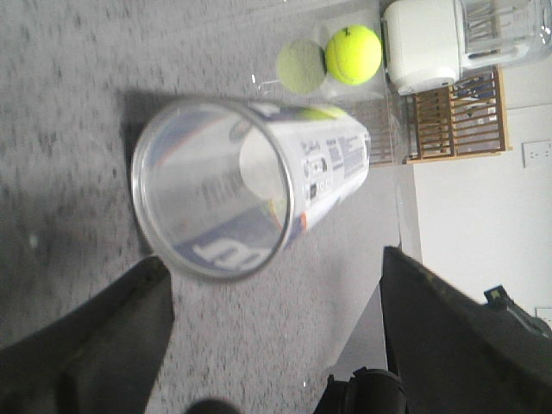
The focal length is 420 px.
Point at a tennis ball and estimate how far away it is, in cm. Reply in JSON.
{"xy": [354, 51], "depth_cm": 45.2}
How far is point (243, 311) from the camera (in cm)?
26.0
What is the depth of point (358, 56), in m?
0.452
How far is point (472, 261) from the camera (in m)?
1.454
